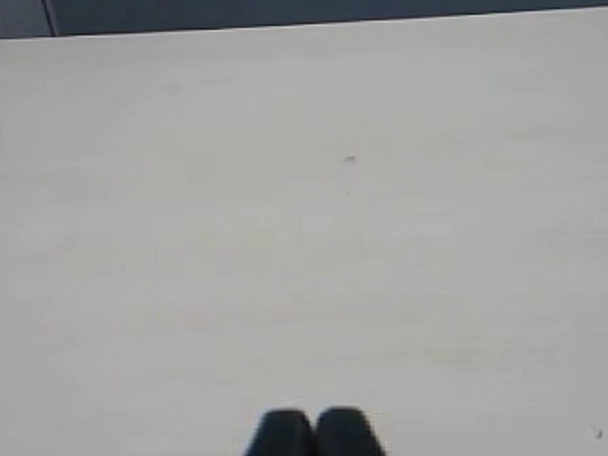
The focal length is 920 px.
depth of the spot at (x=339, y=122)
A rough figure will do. 23 inches
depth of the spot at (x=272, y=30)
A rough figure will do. 28 inches
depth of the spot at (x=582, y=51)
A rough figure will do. 25 inches
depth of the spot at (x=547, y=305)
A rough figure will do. 16 inches
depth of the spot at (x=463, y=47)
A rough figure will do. 26 inches
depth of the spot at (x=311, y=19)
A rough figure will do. 38 inches
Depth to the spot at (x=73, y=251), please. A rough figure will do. 19 inches
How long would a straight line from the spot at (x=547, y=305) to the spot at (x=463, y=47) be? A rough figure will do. 11 inches
